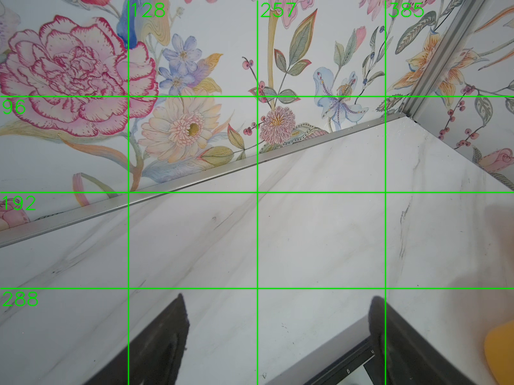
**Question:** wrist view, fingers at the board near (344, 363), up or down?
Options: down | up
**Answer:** down

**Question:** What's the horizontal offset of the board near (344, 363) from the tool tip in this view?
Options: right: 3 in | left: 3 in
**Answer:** right: 3 in

